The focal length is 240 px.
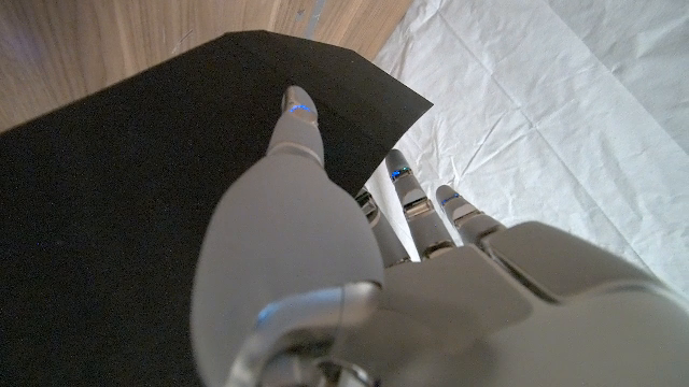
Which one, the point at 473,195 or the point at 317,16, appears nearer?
the point at 317,16

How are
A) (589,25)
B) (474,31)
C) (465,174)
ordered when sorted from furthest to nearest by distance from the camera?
1. (465,174)
2. (474,31)
3. (589,25)

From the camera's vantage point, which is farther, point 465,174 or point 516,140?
point 465,174

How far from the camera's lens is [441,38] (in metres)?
0.506

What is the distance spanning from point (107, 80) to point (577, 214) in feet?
2.523

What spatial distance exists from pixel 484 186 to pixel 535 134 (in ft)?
0.437

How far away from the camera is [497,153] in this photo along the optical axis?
51.6 centimetres

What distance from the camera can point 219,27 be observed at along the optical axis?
0.301m

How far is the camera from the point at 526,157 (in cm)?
48.7

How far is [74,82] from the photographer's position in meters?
0.255

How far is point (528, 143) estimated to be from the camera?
0.478 m

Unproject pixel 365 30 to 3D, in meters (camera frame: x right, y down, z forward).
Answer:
(0.042, -0.335, 0.497)

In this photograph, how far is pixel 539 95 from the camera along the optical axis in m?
0.440

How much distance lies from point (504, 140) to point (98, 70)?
2.127ft

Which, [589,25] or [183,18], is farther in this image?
[589,25]

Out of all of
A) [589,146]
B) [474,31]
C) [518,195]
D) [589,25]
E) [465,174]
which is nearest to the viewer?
[589,25]

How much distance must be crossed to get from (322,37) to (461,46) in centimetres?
28.6

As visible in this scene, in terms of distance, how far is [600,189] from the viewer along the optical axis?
43.5 centimetres

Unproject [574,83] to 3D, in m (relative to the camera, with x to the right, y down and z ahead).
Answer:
(0.391, -0.192, 0.407)

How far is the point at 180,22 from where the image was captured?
0.269 meters

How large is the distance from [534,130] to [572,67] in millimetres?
103

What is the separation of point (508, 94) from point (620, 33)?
0.149 m

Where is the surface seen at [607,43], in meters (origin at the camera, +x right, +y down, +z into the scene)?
(0.406, -0.231, 0.369)
